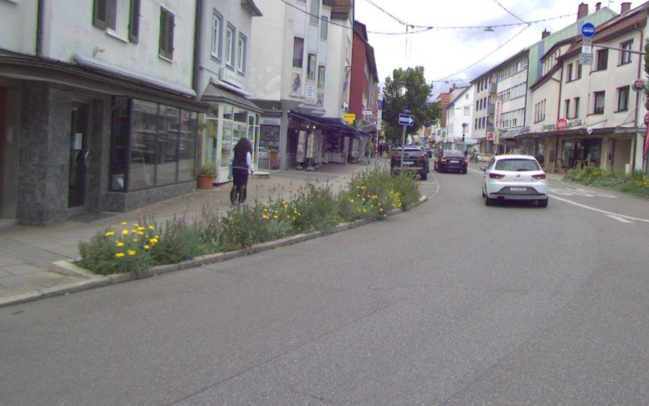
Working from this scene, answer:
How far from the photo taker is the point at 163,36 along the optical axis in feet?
42.7

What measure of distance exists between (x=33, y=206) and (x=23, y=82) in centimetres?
200

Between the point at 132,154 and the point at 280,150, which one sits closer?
the point at 132,154

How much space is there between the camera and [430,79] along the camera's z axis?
61595mm

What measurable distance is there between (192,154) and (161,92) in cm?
405

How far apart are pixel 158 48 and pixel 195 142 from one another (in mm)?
3743

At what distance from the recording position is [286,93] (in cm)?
2406

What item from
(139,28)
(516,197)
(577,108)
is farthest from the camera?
(577,108)

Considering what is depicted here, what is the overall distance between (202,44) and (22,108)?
7820 mm

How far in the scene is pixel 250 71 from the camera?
2390cm

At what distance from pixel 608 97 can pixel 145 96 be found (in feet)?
101

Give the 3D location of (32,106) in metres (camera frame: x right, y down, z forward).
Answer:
(-4.84, -1.55, 8.84)

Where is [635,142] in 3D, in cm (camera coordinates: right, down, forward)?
(1844, -341, 2904)

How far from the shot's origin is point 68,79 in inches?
371

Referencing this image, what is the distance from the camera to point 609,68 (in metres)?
32.3

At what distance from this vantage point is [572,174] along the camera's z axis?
87.9 ft

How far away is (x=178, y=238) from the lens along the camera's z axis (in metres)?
7.22

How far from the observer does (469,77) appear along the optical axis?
76.5 metres

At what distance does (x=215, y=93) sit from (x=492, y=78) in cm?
5536

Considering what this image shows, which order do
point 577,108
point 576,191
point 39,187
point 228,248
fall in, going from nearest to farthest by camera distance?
point 228,248 → point 39,187 → point 576,191 → point 577,108

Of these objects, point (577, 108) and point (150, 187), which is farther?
point (577, 108)

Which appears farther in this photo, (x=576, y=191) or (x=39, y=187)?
(x=576, y=191)

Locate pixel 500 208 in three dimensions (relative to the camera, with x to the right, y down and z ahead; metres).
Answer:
(4.38, 0.13, 12.56)
